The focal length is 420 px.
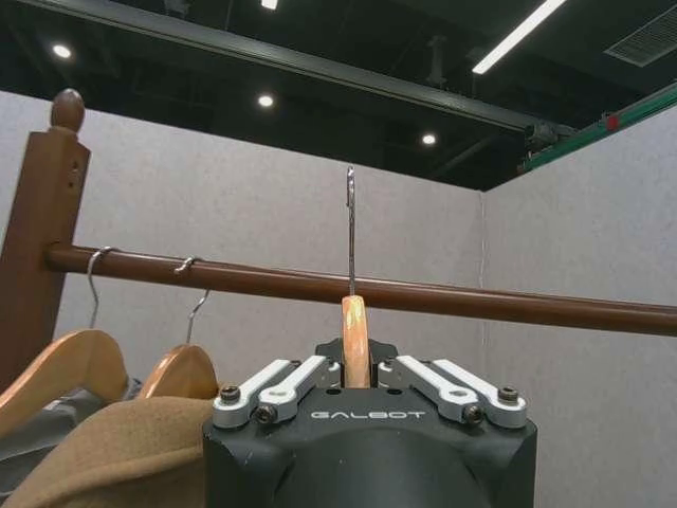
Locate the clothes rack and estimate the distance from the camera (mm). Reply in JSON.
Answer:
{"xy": [316, 283], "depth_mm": 325}

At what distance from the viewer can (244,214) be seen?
1.913 metres

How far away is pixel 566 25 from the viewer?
304.0 centimetres

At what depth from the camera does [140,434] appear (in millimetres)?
246

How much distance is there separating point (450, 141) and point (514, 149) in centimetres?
79.6

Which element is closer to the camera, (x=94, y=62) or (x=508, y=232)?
(x=508, y=232)

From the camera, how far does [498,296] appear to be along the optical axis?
318 mm

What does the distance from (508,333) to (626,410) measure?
609 millimetres

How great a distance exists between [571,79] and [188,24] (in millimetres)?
3454

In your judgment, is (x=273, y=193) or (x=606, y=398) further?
(x=273, y=193)

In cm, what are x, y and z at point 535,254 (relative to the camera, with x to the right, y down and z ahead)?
(89.0, -0.8, 182.5)

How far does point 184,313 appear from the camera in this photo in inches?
68.80

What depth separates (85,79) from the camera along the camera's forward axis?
4.813m

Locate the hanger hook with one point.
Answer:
(351,227)

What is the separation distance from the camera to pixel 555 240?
5.677 feet

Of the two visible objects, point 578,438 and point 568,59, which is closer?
point 578,438

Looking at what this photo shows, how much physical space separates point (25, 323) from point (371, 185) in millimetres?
1853

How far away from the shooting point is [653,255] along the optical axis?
4.386ft

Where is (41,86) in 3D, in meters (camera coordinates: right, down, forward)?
(-3.046, -1.769, 4.267)
